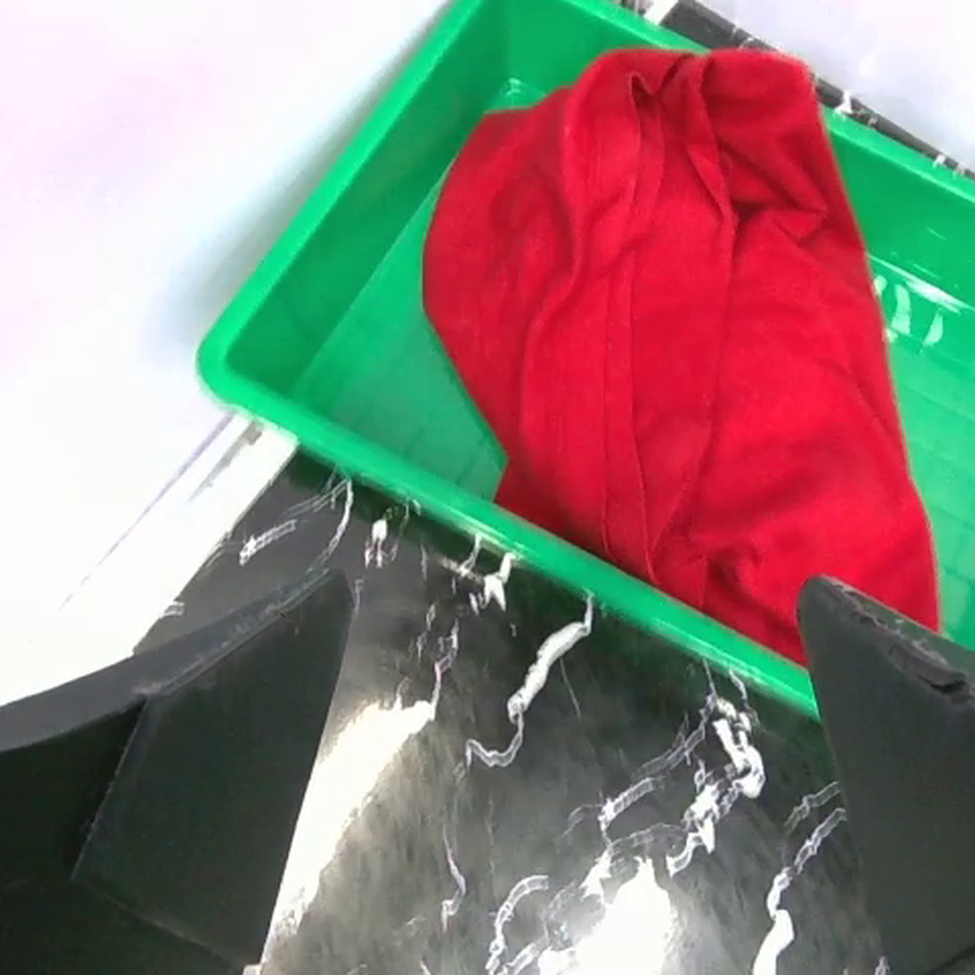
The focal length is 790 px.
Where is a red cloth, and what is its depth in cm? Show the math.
Pixel: (651, 295)
Edge pixels: (486, 417), (878, 310)
Size in pixels = √((878 - 486)² + (417 - 310)²) = 406 px
Real size ≈ 19.4 cm
Depth = focal length · real size / size in pixels = 790 · 19.4 / 406 = 37.7 cm
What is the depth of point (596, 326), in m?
0.350
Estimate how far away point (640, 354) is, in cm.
35.0
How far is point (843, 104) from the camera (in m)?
0.436
